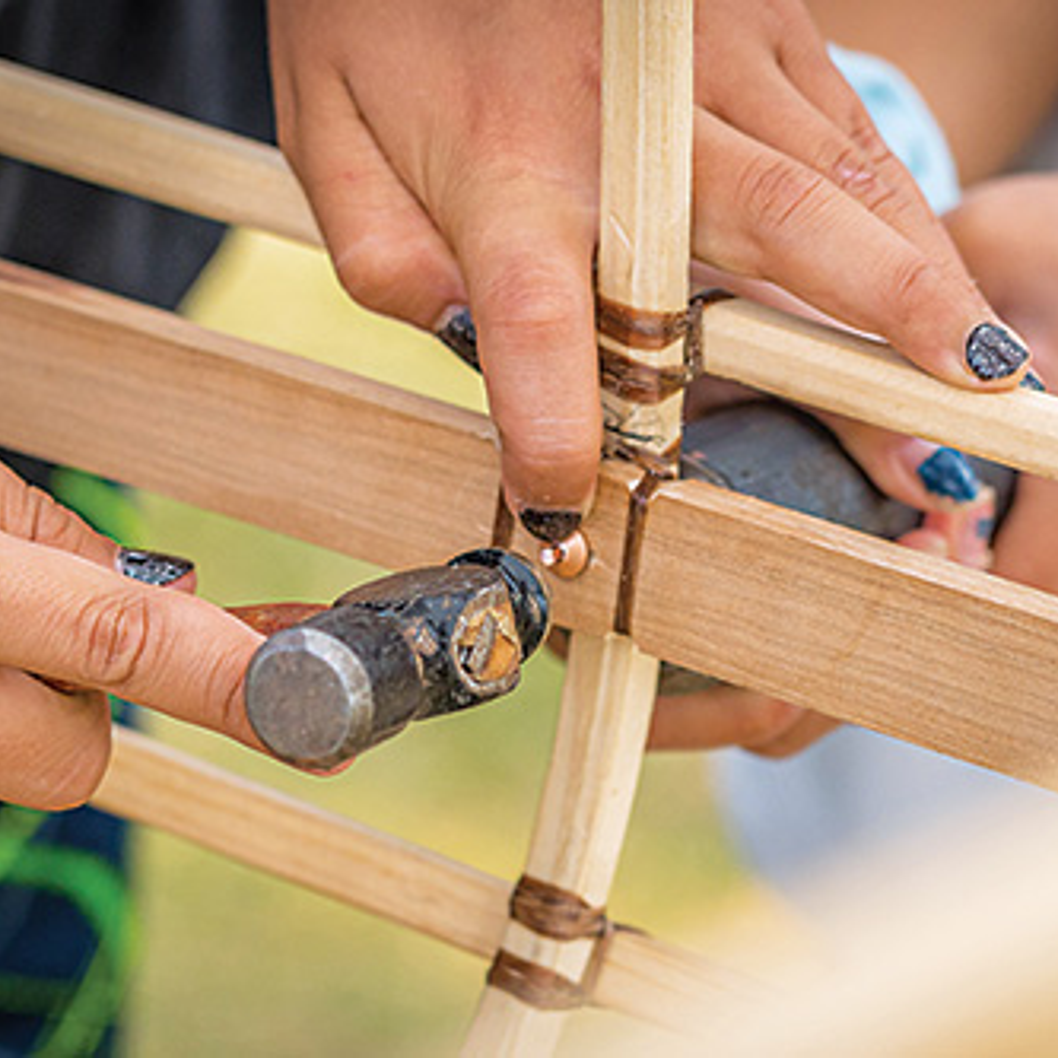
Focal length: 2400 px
Operator: Between the hammer near (382,649) and the wooden strip near (945,649), which is further from where the shot was taken?
(A) the wooden strip (B) the hammer
Robot: (A) the wooden strip
Operator: How far away from the viewer does pixel (932,357) sit?
(A) 39cm (B) 82cm
Robot: (A) 39cm
Operator: How far is pixel (878,484) from me, looking through this camera?
(A) 46cm (B) 27cm
Robot: (A) 46cm
Operator: Estimate depth: pixel (357,176).
(A) 43cm (B) 25cm
Robot: (A) 43cm
Operator: the depth at pixel (462,150)?
(A) 28cm (B) 13cm (C) 41cm (D) 19cm
Robot: (C) 41cm
